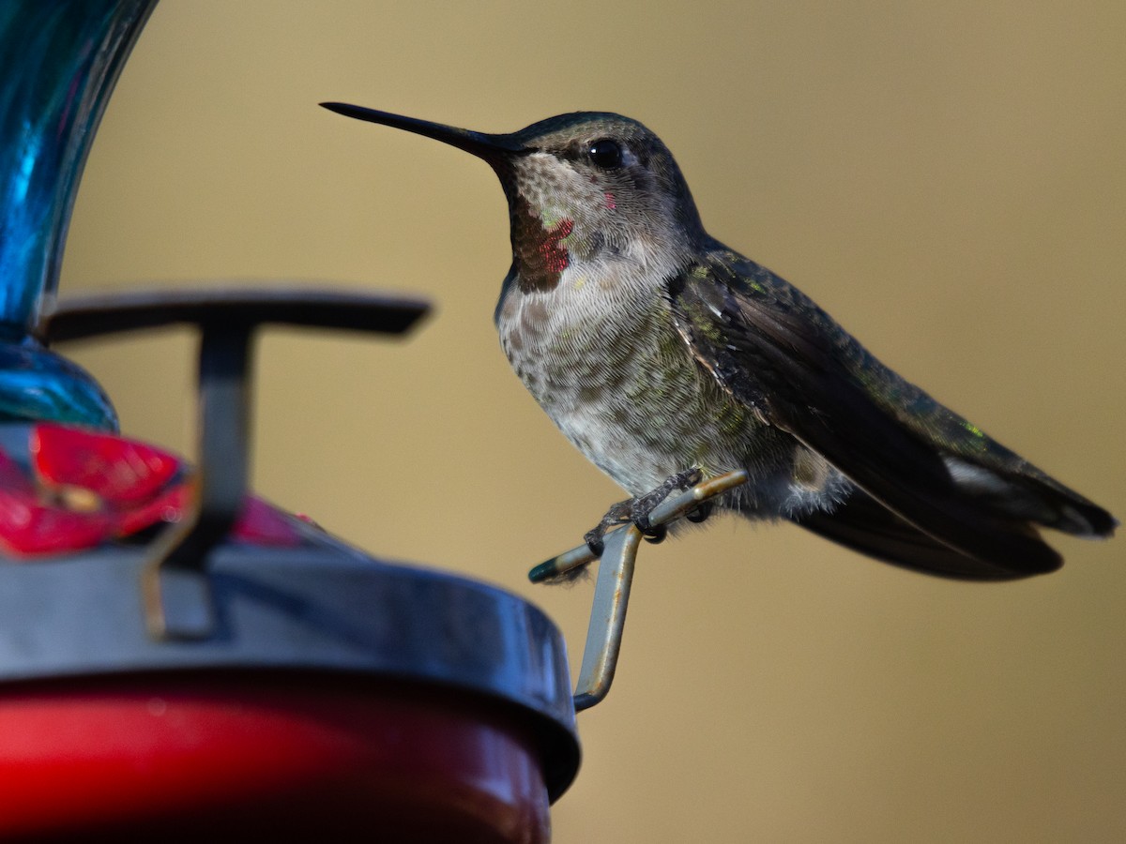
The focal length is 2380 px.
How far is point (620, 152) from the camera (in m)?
0.269
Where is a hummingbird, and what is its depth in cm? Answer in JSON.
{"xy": [732, 367], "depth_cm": 24.6}
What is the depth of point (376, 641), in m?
0.133
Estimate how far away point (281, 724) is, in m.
0.133
